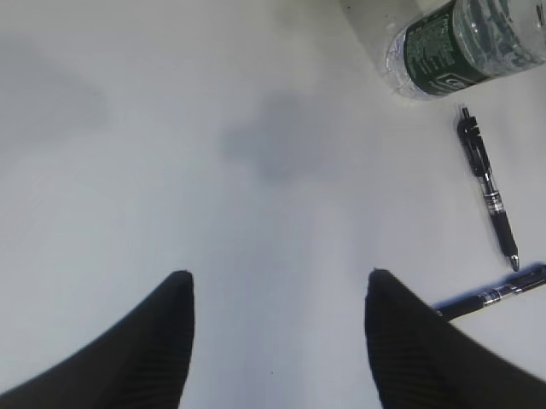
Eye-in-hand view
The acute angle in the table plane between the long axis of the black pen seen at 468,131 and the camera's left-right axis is 67°.
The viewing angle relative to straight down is 17°.
